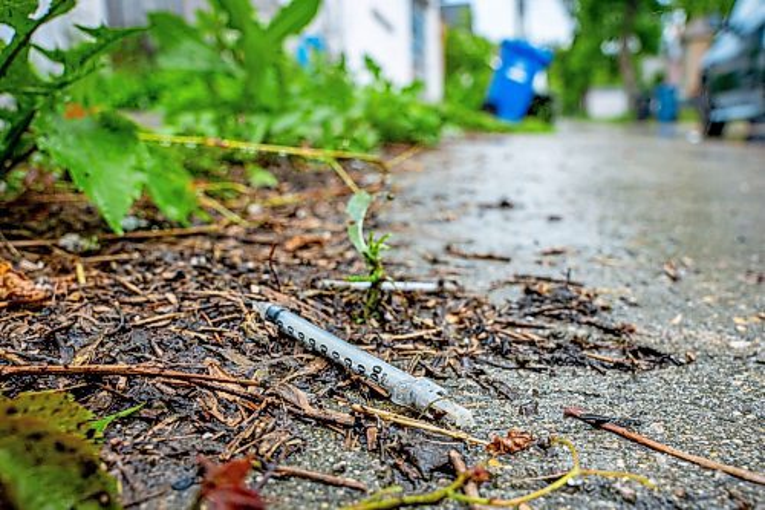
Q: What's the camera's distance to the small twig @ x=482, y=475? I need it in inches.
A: around 10.1 inches
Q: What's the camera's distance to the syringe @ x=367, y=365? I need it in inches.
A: around 12.1 inches
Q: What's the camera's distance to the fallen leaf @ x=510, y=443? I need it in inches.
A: around 10.8 inches
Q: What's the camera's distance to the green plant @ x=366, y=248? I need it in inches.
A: around 14.1 inches
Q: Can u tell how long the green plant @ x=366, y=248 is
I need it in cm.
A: around 5.0 centimeters
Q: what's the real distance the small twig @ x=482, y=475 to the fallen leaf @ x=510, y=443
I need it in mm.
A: around 21 millimeters
